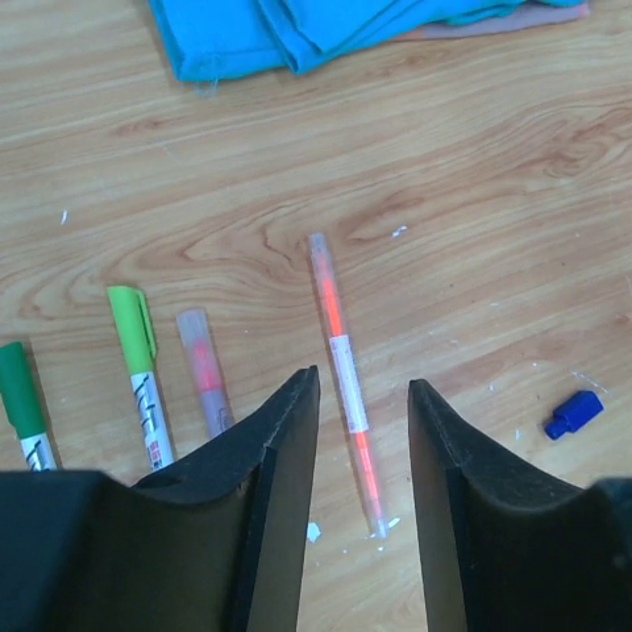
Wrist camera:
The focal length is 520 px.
If something struck the blue pen cap at (x=582, y=407) on its left as seen in the photo, would the blue pen cap at (x=582, y=407) move toward the middle or the edge of the frame?
the edge
A person stands in front of the camera, facing it. Which of their hands, right or left, is nearer to the blue pen cap at (x=582, y=407)?
left
